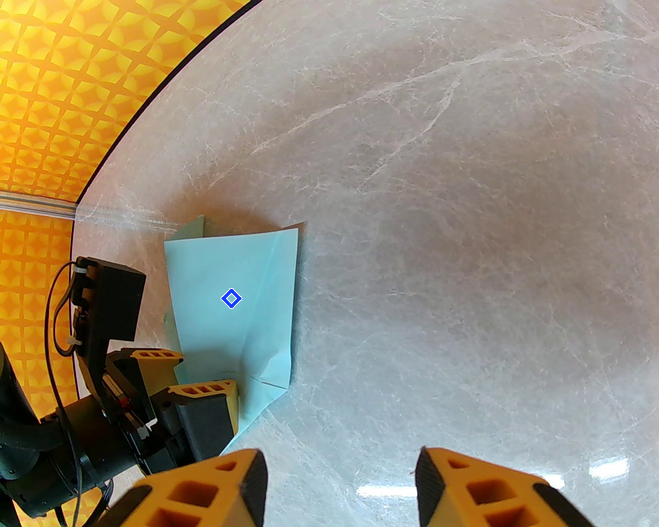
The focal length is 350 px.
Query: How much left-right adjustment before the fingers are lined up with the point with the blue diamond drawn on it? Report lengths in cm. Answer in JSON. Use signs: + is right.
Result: {"right_cm": -7.8}
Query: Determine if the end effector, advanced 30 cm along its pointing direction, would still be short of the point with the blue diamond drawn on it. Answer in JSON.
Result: {"result": false}
